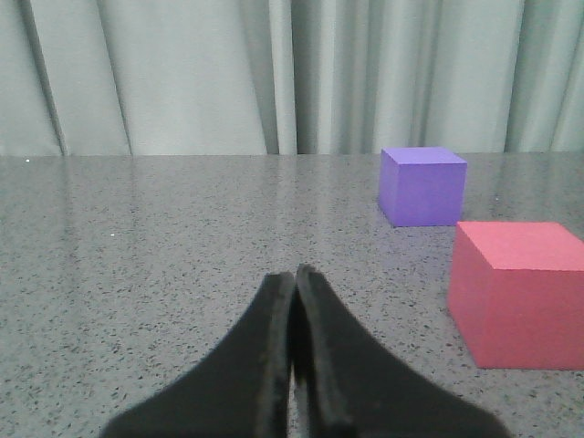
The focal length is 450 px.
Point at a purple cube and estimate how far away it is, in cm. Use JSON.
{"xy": [422, 180], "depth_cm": 39.2}
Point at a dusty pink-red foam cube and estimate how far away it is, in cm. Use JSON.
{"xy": [516, 292], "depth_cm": 21.9}
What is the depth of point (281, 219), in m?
0.425
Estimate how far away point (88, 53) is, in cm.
59.3
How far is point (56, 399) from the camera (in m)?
0.216
